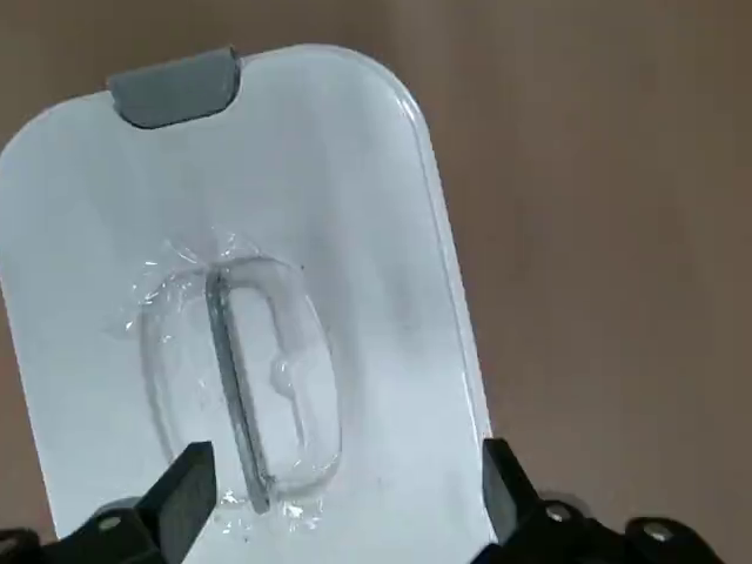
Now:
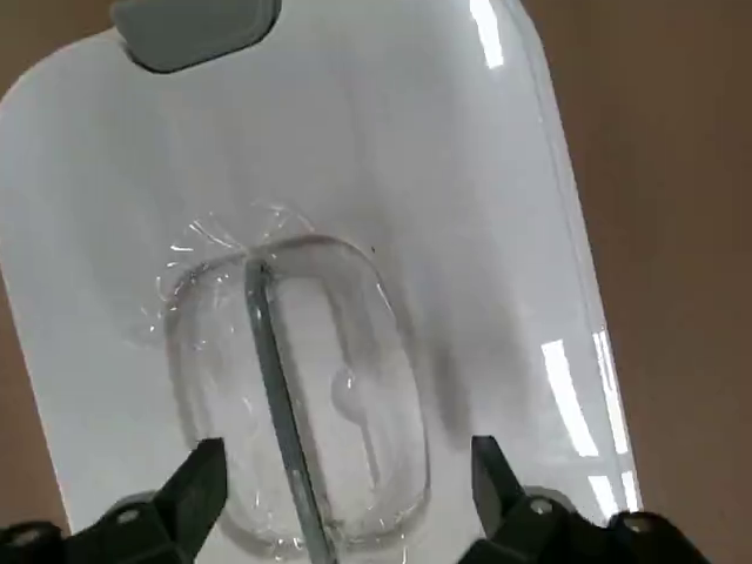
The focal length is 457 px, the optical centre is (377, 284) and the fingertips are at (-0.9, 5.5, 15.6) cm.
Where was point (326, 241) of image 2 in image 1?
[267, 260]
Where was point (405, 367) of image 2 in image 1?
[326, 356]
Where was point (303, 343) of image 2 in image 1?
[249, 336]
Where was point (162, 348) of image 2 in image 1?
[135, 339]
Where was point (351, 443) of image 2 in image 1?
[282, 411]
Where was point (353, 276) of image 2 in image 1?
[287, 287]
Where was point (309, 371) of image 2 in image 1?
[252, 357]
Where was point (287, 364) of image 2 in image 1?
[236, 352]
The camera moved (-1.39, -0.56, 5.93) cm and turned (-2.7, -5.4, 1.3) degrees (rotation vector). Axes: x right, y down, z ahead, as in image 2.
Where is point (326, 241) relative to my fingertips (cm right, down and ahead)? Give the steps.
Match in image 1: (267, 260)
Lens distortion: small
With the camera's turn undone = (267, 260) rotated by (2.7, 5.4, -1.3) degrees = (311, 241)
Disparity in x = 311 - 326 = -15 px
Pixels from centre = 311 - 377 = -66 px
Depth = (focal length × move right - pixels from centre × move ahead) / disparity = (457 × (-1.39) - (-66) × 5.93) / (-15) = (-635.23 - (-391.38)) / (-15) = -243.85 / (-15) = 16.3 cm
Right of the camera = (x - centre x) × depth / focal length = (326 - 377) × 16.3 / 457 = -1.8 cm
Down from the camera = (y - centre y) × depth / focal length = (241 - 284) × 16.3 / 457 = -1.5 cm
From the fingertips = (right, down, depth) - fingertips = (-1.8, -1.5, 16.3) - (-0.9, 5.5, 15.6) = (-0.9, -7.0, 0.7) cm
If I closed now, would that point be between the fingertips? no
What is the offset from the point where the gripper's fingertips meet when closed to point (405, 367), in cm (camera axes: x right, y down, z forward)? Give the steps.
Match in image 1: (326, 356)
Lens distortion: small
With the camera's turn undone = (326, 356) rotated by (2.7, 5.4, -1.3) degrees = (371, 334)
Disparity in x = 371 - 405 = -34 px
Pixels from centre = 371 - 377 = -6 px
Depth = (focal length × move right - pixels from centre × move ahead) / disparity = (457 × (-1.39) - (-6) × 5.93) / (-34) = (-635.23 - (-35.58)) / (-34) = -599.65 / (-34) = 17.6 cm
Right of the camera = (x - centre x) × depth / focal length = (405 - 377) × 17.6 / 457 = 1.1 cm
Down from the camera = (y - centre y) × depth / focal length = (367 - 284) × 17.6 / 457 = 3.2 cm
From the fingertips = (right, down, depth) - fingertips = (1.1, 3.2, 17.6) - (-0.9, 5.5, 15.6) = (2.0, -2.3, 2.0) cm
If I closed now, would that point be between the fingertips? no
